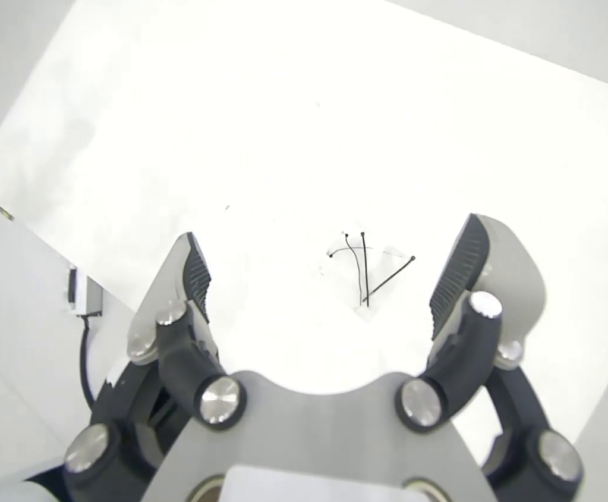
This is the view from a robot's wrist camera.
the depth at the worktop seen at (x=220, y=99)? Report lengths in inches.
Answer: It's about 16 in away.
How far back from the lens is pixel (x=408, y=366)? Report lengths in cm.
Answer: 35 cm or so.
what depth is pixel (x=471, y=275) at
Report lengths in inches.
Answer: It's roughly 3 in from the lens.
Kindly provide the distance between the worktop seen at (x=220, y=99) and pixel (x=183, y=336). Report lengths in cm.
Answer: Looks like 43 cm.
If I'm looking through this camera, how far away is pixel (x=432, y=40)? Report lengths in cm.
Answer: Its depth is about 31 cm.
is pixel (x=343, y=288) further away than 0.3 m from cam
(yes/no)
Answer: yes
